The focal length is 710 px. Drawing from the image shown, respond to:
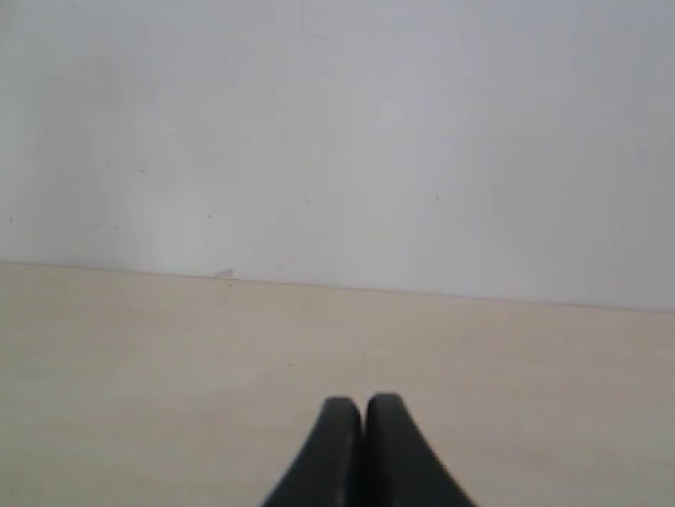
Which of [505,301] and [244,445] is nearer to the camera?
[244,445]

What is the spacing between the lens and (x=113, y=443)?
493 mm

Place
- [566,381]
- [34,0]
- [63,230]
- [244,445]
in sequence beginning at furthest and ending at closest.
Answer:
1. [63,230]
2. [34,0]
3. [566,381]
4. [244,445]

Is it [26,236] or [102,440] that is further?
[26,236]

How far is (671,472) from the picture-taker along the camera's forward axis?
475mm

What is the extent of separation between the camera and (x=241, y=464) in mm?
474

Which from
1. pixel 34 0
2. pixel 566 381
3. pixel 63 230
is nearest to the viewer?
pixel 566 381

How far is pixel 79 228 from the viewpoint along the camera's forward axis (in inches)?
29.52

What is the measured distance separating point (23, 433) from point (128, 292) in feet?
0.755

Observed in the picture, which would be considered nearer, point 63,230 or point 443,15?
point 443,15

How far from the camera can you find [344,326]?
66.0cm

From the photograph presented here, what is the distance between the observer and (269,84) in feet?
2.176

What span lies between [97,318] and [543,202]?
426 mm

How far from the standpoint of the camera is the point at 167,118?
690 millimetres

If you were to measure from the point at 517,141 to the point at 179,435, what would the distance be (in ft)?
1.272

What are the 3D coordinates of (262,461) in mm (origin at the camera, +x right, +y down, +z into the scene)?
(-50, 138, 477)

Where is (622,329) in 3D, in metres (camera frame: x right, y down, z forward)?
(0.269, 0.072, 0.670)

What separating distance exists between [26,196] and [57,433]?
32.5cm

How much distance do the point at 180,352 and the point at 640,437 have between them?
368mm

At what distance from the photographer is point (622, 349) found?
2.077ft

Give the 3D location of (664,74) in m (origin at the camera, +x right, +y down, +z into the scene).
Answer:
(0.283, -0.154, 0.613)

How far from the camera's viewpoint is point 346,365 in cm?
59.4

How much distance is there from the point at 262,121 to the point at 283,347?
8.50 inches
